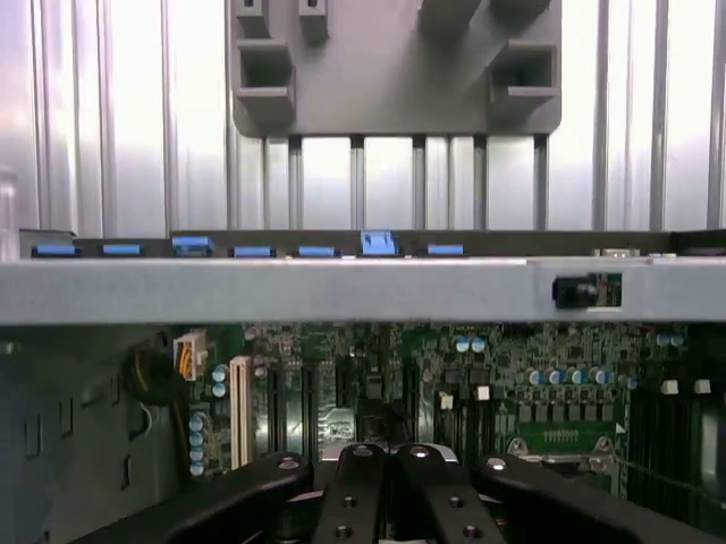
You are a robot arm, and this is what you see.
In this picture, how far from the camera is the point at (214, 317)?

11.9cm

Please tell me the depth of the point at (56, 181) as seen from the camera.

27.5cm

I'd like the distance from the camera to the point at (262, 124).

27.6cm

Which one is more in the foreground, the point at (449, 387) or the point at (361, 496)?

the point at (361, 496)

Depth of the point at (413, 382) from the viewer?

27.2cm

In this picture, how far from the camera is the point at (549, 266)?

12.2cm

